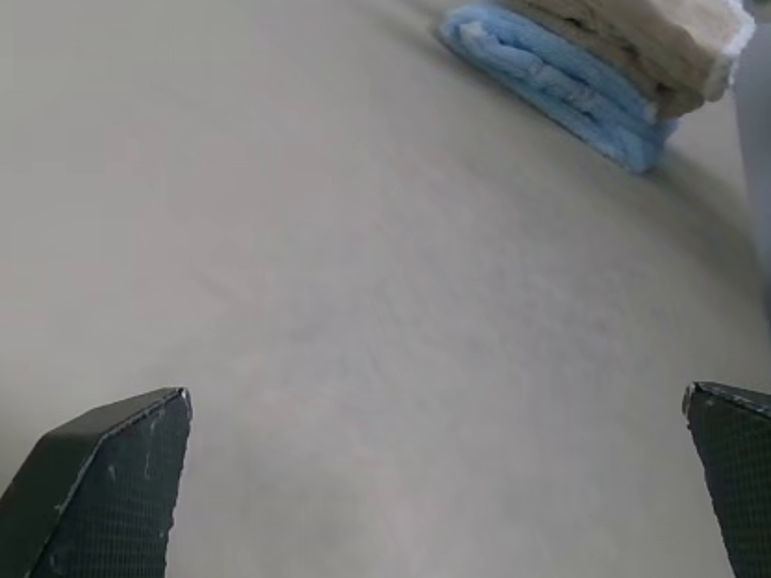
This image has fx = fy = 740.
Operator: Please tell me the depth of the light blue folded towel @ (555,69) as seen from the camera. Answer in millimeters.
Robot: Around 425 mm.
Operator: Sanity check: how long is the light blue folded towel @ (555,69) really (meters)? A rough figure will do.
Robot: Around 0.15 m.
